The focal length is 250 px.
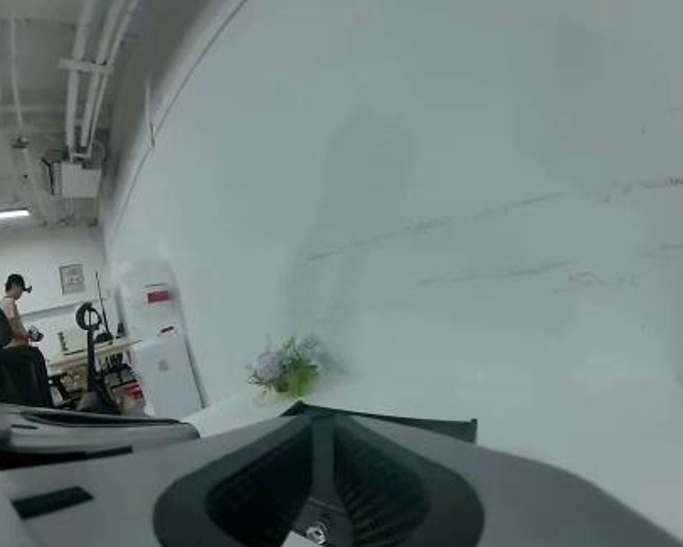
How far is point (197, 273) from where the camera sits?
3.381ft

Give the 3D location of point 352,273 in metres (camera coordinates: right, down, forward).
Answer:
(0.024, 0.000, 0.555)

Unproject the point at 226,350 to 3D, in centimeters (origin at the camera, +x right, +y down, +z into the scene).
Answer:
(-47.3, 31.6, 95.6)

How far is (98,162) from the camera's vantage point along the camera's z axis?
214.7cm

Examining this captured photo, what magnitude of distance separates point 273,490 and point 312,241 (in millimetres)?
569

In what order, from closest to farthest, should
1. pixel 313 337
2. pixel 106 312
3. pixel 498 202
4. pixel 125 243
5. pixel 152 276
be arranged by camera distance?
pixel 498 202 → pixel 313 337 → pixel 152 276 → pixel 125 243 → pixel 106 312

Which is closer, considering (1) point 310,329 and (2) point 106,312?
(1) point 310,329

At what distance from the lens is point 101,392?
114.5 cm

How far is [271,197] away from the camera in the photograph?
0.685 m

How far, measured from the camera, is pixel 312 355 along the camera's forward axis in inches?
21.67

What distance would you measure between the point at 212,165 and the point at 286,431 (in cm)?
102.4

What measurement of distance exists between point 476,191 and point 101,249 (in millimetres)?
5700

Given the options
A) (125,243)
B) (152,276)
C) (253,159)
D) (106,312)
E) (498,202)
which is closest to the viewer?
(498,202)

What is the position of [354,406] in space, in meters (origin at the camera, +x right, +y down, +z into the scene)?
(0.026, 0.246, 0.438)

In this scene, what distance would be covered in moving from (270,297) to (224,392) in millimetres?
656

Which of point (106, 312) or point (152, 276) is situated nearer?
point (152, 276)

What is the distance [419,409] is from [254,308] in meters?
0.590

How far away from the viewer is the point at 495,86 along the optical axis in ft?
1.138

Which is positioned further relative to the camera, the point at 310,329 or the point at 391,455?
the point at 310,329

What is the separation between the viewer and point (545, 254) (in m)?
0.341

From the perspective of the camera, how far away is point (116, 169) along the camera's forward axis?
6.915ft

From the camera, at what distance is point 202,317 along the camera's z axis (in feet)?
3.470

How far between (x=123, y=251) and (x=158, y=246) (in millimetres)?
1397
